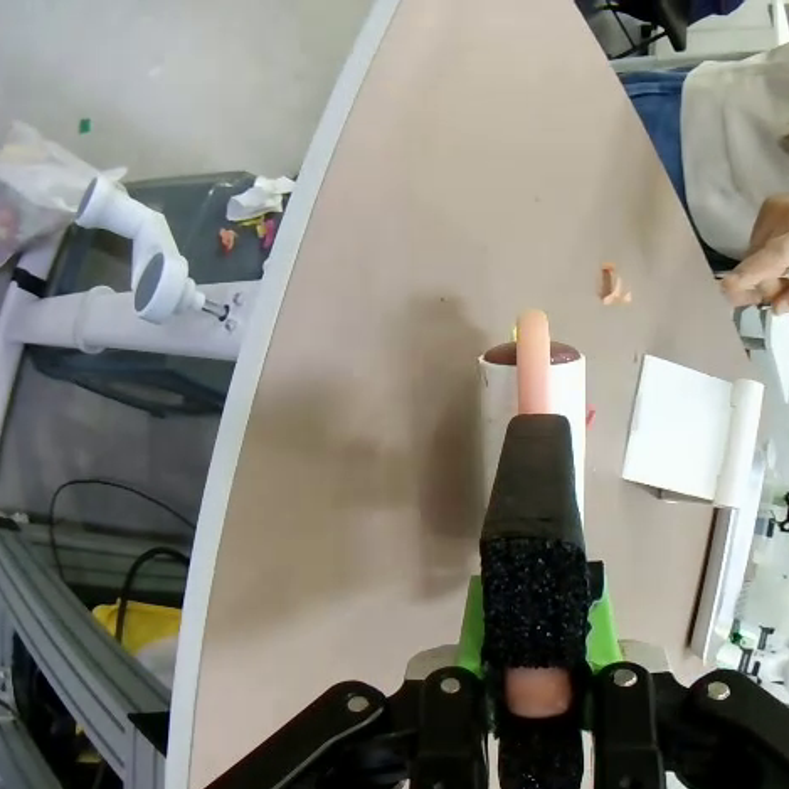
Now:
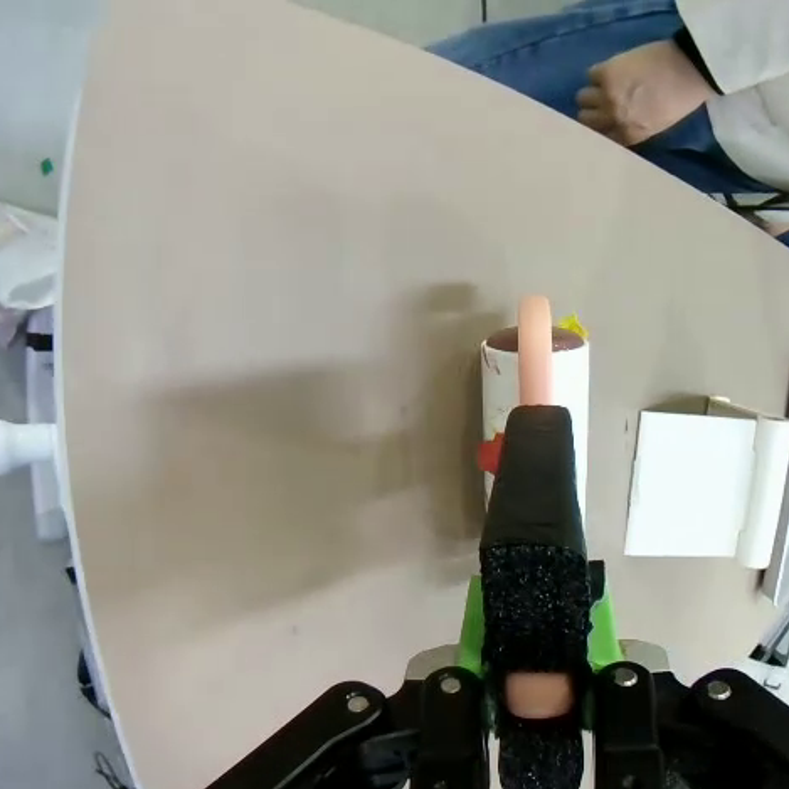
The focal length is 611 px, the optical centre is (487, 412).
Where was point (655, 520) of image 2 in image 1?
[652, 450]
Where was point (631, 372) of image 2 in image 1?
[643, 315]
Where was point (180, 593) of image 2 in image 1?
[391, 200]
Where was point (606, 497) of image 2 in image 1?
[619, 407]
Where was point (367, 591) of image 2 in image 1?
[487, 322]
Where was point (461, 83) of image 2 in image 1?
[590, 41]
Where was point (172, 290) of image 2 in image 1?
[456, 21]
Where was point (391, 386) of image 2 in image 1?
[532, 180]
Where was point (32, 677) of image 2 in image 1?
out of view
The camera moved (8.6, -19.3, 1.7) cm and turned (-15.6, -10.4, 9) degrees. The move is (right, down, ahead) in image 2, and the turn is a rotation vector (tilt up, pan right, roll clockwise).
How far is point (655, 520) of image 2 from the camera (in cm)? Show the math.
Same point in image 1: (652, 450)
Lens distortion: small
With the camera's turn undone = (652, 450) rotated by (15.6, 10.4, -9) degrees = (776, 240)
Parallax in y = 240 - 520 = -280 px
Pixels from centre = 240 - 412 = -172 px
Depth = (focal length · move down - pixels from centre · move ahead) / parallax = (611 · (-19.3) - (-172) · 1.7) / (-280) = (-11792.3 - (-292.4)) / (-280) = -11499.9 / (-280) = 41.1 cm
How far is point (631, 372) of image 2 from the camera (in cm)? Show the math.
Same point in image 1: (643, 315)
Lens distortion: small
With the camera's turn undone = (643, 315) rotated by (15.6, 10.4, -9) degrees = (755, 81)
Parallax in y = 81 - 372 = -291 px
Pixels from centre = 81 - 412 = -331 px
Depth = (focal length · move down - pixels from centre · move ahead) / parallax = (611 · (-19.3) - (-331) · 1.7) / (-291) = (-11792.3 - (-562.7)) / (-291) = -11229.6 / (-291) = 38.6 cm
